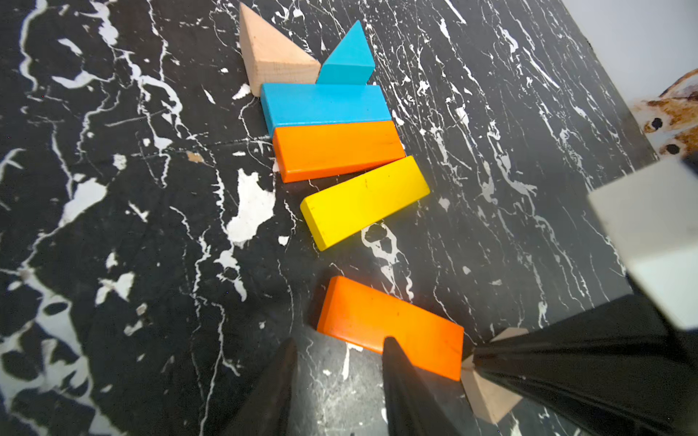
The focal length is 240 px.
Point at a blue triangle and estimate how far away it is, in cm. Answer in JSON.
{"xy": [350, 65], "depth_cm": 16.1}
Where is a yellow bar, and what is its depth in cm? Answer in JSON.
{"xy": [345, 208], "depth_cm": 14.7}
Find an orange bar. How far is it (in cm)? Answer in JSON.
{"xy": [362, 315], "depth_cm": 13.1}
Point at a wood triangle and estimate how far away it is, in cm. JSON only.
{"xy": [277, 62], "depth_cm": 14.2}
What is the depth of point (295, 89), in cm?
15.8
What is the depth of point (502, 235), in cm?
21.2
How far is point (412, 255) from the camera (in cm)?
17.2
